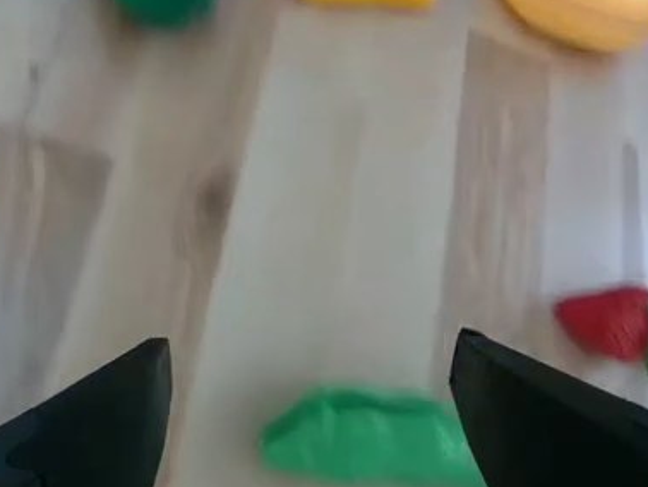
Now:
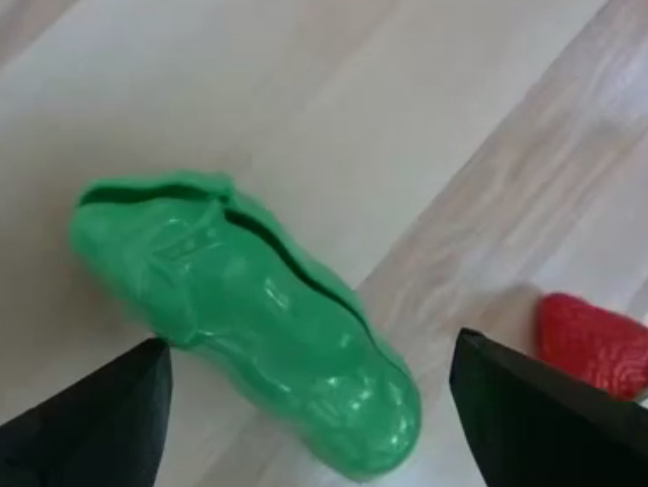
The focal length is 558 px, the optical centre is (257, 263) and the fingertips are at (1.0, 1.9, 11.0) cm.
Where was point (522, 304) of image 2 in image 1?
[545, 316]
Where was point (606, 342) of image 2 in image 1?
[610, 314]
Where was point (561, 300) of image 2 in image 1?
[569, 301]
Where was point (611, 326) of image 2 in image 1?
[606, 299]
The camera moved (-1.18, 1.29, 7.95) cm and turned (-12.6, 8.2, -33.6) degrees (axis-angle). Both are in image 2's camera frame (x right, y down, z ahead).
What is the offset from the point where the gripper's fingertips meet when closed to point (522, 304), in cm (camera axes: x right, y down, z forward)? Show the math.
Match in image 1: (545, 316)
Lens distortion: small
With the camera's turn undone = (545, 316) rotated by (12.6, -8.2, 33.6) degrees = (412, 317)
Parallax in x = 412 - 522 = -110 px
Pixels from centre = 412 - 257 = 155 px
Depth = (focal length * move right - pixels from centre * move ahead) / parallax = (558 * (-1.18) - 155 * 7.95) / (-110) = (-658.44 - 1232.25) / (-110) = -1890.69 / (-110) = 17.2 cm
Right of the camera = (x - centre x) * depth / focal length = (522 - 257) * 17.2 / 558 = 8.2 cm
Down from the camera = (y - centre y) * depth / focal length = (304 - 263) * 17.2 / 558 = 1.3 cm
From the fingertips = (right, down, depth) - fingertips = (8.2, 1.3, 17.2) - (1.0, 1.9, 11.0) = (7.2, -0.6, 6.2) cm
If I closed now, would that point be between the fingertips? no
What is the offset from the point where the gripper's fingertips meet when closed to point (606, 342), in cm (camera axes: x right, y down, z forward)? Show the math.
Match in image 1: (610, 314)
Lens distortion: small
With the camera's turn undone = (610, 314) rotated by (12.6, -8.2, 33.6) degrees = (458, 346)
Parallax in x = 458 - 606 = -148 px
Pixels from centre = 458 - 257 = 201 px
Depth = (focal length * move right - pixels from centre * move ahead) / parallax = (558 * (-1.18) - 201 * 7.95) / (-148) = (-658.44 - 1597.95) / (-148) = -2256.39 / (-148) = 15.2 cm
Right of the camera = (x - centre x) * depth / focal length = (606 - 257) * 15.2 / 558 = 9.5 cm
Down from the camera = (y - centre y) * depth / focal length = (342 - 263) * 15.2 / 558 = 2.2 cm
From the fingertips = (right, down, depth) - fingertips = (9.5, 2.2, 15.2) - (1.0, 1.9, 11.0) = (8.5, 0.3, 4.2) cm
If I closed now, would that point be between the fingertips? no
